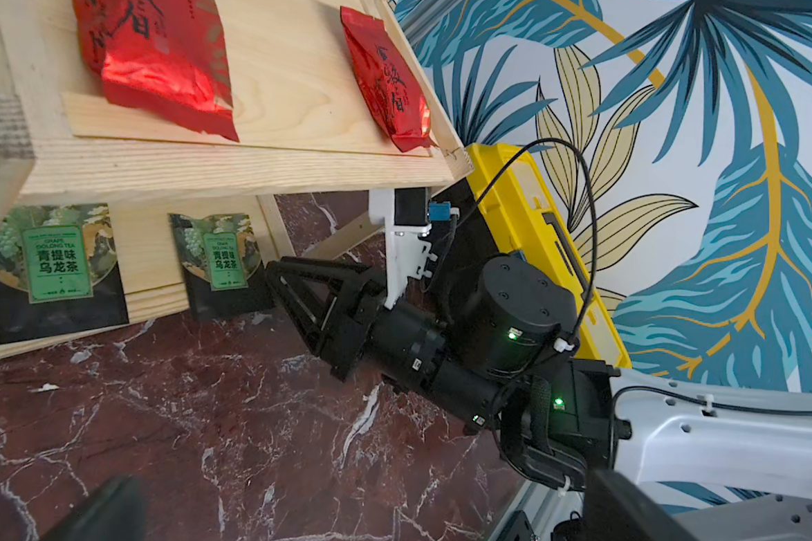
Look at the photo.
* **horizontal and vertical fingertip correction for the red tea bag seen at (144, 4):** 8.3 cm left, 8.0 cm up
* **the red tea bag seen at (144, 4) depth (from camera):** 17.7 cm
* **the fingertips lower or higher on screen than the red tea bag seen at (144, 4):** lower
